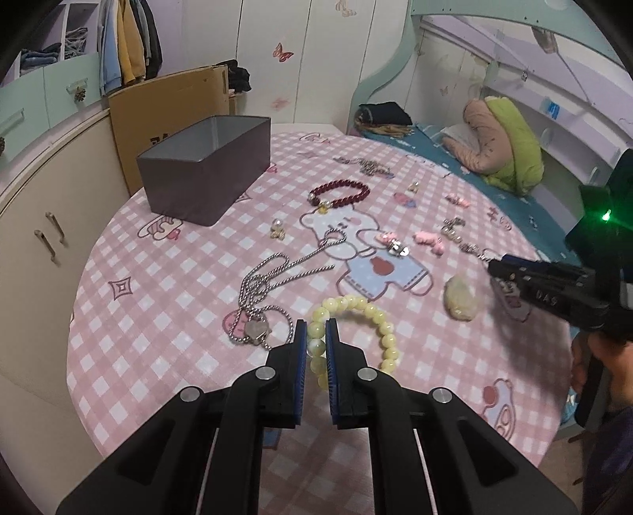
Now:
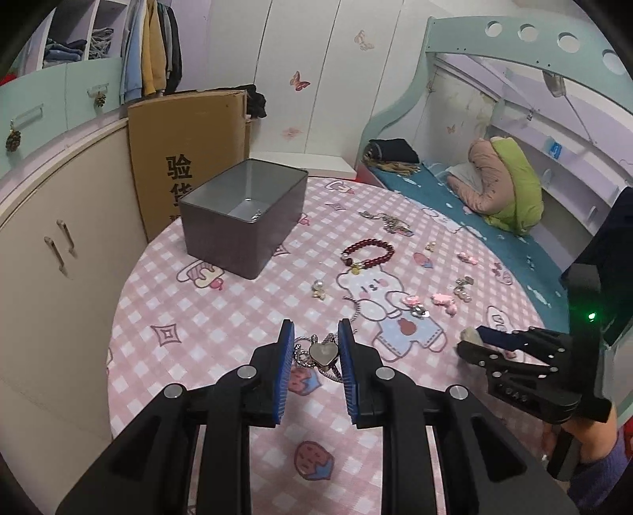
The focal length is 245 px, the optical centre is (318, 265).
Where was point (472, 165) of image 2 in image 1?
[467, 125]
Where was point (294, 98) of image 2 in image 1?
[279, 70]
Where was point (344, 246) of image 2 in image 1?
[312, 188]
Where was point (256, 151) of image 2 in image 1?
hidden
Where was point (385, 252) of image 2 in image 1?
[359, 191]
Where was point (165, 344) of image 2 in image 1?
[118, 297]
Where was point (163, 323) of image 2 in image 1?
[120, 278]
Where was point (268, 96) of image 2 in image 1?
[250, 70]
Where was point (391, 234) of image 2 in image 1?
[368, 176]
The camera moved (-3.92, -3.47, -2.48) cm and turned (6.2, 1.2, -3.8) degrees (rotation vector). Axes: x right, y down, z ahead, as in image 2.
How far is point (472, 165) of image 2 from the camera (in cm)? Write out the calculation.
Same point in image 1: (467, 125)
Lens distortion: too large to triangulate
Depth ≈ 132.9 cm
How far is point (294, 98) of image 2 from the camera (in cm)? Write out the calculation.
Same point in image 1: (279, 70)
Lens distortion: too large to triangulate
Depth ≈ 125.2 cm
